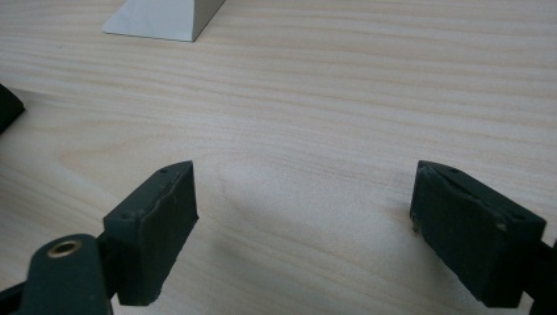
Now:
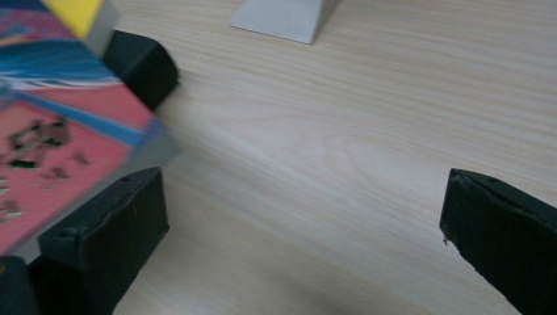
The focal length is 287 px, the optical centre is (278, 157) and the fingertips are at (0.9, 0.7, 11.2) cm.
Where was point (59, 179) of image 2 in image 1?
out of view
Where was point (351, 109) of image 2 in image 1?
[233, 117]
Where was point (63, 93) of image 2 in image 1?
out of view
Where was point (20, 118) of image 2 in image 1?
out of view
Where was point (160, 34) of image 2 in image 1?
[19, 52]
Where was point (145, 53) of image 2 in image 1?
out of view
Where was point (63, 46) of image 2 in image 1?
out of view
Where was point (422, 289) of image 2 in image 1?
out of view
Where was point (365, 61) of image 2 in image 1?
[257, 52]
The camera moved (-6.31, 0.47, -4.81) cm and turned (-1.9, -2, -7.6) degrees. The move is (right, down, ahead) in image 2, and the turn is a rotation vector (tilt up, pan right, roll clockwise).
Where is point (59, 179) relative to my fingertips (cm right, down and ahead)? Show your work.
In image 1: out of view, so can't triangulate
Depth ≈ 10.3 cm
Right of the camera = (x − centre x) × depth / focal length = (59 − 278) × 10.3 / 287 = -7.9 cm
Down from the camera = (y − centre y) × depth / focal length = (179 − 157) × 10.3 / 287 = 0.8 cm
Offset = (right, down, depth) − fingertips = (-7.9, 0.8, 10.3) − (0.9, 0.7, 11.2) = (-8.8, 0.1, -0.9) cm
Would closing now pinch that exact spot? no
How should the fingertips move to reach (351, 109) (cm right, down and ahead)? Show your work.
In image 1: (233, 117)
Lens distortion: small
Corrected for the turn = (233, 117) rotated by (1.9, 2, 7.6) degrees = (249, 103)
Shift in x = 249 − 351 = -102 px
Pixels from centre = 249 − 278 = -29 px
Depth = (focal length × move right − pixels from centre × move ahead) / shift = (287 × (-6.31) − (-29) × (-4.81)) / (-102) = (-1810.97 − 139.49) / (-102) = -1950.46 / (-102) = 19.1 cm
Right of the camera = (x − centre x) × depth / focal length = (351 − 278) × 19.1 / 287 = 4.9 cm
Down from the camera = (y − centre y) × depth / focal length = (109 − 157) × 19.1 / 287 = -3.2 cm
Offset = (right, down, depth) − fingertips = (4.9, -3.2, 19.1) − (0.9, 0.7, 11.2) = (4.0, -3.9, 7.9) cm
Would closing now pinch that exact spot? no
